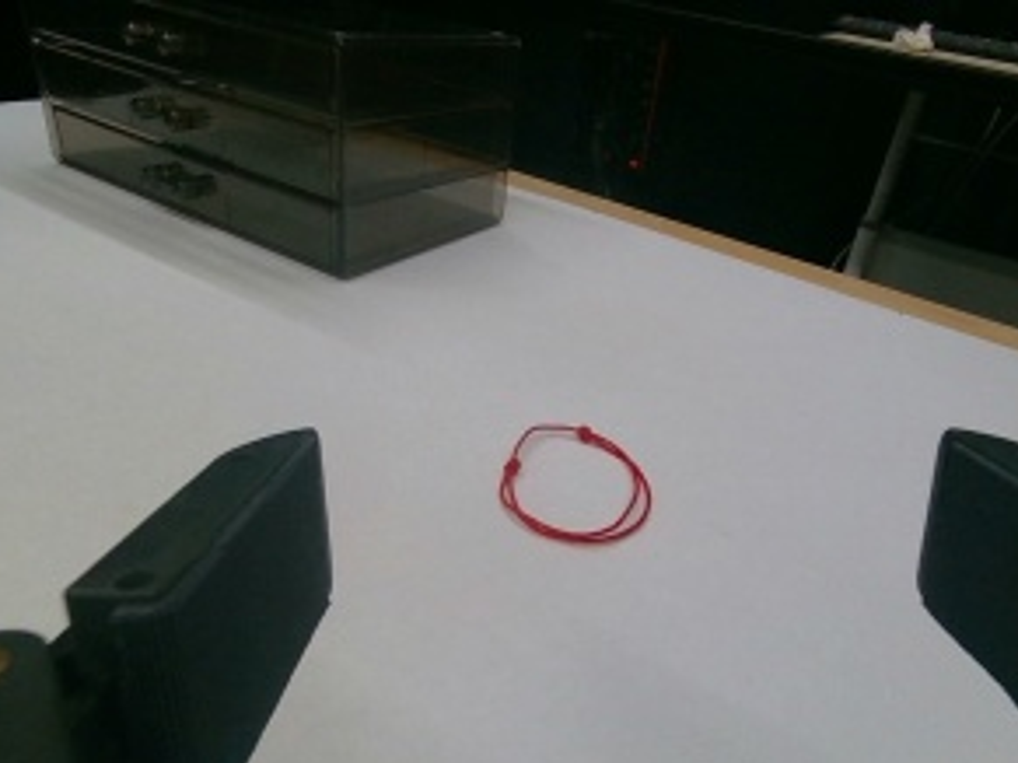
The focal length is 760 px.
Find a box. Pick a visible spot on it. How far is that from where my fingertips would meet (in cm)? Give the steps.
Where the fingertips would meet: at (618, 464), depth ≈ 11.2 cm
Box: at (306, 124), depth ≈ 33.4 cm
Ahead = object depth - fingertip depth = 33.4 - 11.2 = 22.2 cm
Right of the fingertips ≈ -12.0 cm
Down from the fingertips ≈ -13.7 cm
Total distance = √(ahead² + right² + down²) = √(22.2² + (-12.0)² + (-13.7)²) = 28.7 cm
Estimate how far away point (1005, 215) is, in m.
1.54
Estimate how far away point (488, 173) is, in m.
0.43
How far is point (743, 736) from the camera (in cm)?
17.7
